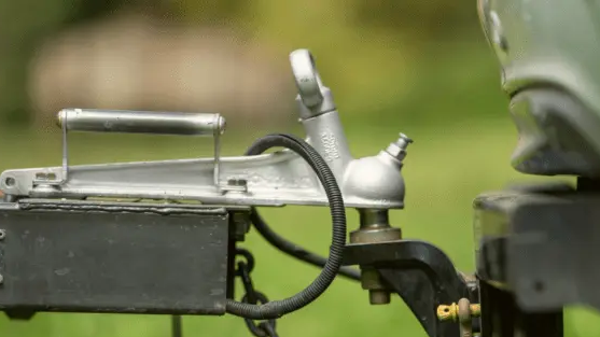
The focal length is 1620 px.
Find the real distance, not the image one, between the metal handle at (141, 122) and the black rubber cable at (336, 233). Give it in m. ~0.22 m
Give the 3D distance separating pixel (141, 256) and pixel (400, 248). Give it in m. ~0.25 m
camera to the metal handle at (141, 122) distance pls
Give it in m. ~1.59 m
The black rubber cable at (336, 233) is how far from the camera? Give it in m. ~1.56 m
What is the Euclidean distance between pixel (55, 268) and pixel (518, 32)? Give it in m. ~0.49 m
In this photo, does pixel (518, 32) lie less than 3 m from the point the shot was taken from? (Y/N) Y
How far back from the lens is pixel (141, 256)? Give it in m. ~1.55 m
